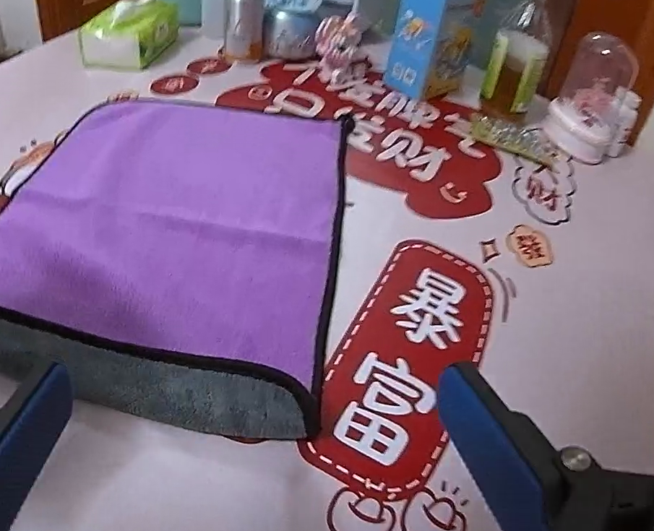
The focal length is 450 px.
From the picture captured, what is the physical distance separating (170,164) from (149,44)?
0.26 meters

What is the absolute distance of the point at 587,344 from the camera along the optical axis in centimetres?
33.2

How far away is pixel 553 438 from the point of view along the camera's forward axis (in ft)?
0.89

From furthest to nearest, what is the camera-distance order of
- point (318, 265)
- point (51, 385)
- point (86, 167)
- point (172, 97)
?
point (172, 97) → point (86, 167) → point (318, 265) → point (51, 385)

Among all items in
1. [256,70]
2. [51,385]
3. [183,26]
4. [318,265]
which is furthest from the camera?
[183,26]

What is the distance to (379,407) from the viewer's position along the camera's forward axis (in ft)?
0.89

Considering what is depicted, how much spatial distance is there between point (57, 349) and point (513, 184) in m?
0.46

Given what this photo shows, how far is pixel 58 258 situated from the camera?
0.29 meters

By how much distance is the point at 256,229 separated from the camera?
0.35m

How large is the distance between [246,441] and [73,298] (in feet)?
0.51

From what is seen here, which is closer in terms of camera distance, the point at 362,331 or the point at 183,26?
the point at 362,331

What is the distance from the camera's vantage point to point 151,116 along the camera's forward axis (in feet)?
1.41

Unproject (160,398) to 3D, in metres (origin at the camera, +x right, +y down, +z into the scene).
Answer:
(-0.093, 0.078, 0.235)

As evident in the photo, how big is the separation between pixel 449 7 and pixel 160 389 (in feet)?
1.65

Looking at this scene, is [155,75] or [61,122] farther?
[155,75]

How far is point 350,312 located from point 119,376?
0.16 meters

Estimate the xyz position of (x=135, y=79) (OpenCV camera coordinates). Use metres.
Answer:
(-0.241, -0.241, 0.494)

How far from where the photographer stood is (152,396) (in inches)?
9.24

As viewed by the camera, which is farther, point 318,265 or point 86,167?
point 86,167

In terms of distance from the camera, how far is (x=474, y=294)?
0.35 meters

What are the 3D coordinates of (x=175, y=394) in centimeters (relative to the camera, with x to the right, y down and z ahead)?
(-8.4, 7.5, 23.5)

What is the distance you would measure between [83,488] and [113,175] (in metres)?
0.27

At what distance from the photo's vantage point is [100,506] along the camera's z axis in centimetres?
19.7
